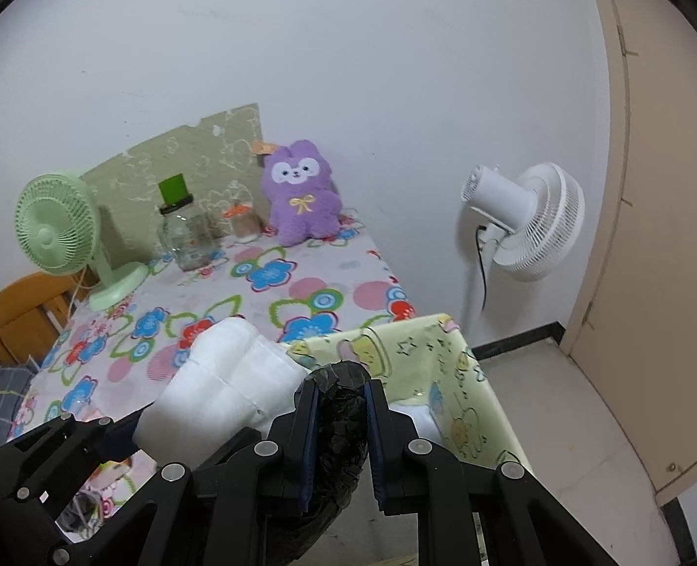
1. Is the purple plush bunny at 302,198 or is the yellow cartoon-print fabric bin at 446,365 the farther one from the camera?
purple plush bunny
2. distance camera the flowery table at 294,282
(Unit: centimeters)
45.1
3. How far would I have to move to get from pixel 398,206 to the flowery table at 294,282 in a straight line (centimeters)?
38.9
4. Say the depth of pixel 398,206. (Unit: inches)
28.5
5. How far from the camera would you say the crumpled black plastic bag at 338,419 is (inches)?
4.2
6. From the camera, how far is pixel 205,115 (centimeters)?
52.4
